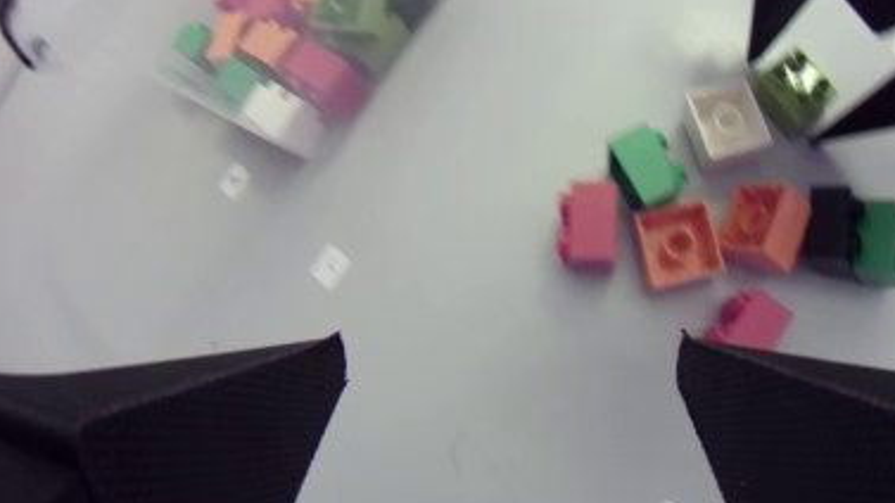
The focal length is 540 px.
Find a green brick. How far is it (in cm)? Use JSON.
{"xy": [651, 179], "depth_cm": 21.1}
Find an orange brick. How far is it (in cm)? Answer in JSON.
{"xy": [765, 219], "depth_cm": 20.4}
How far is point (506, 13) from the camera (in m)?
0.279
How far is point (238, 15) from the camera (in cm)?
16.6
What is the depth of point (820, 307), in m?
0.215
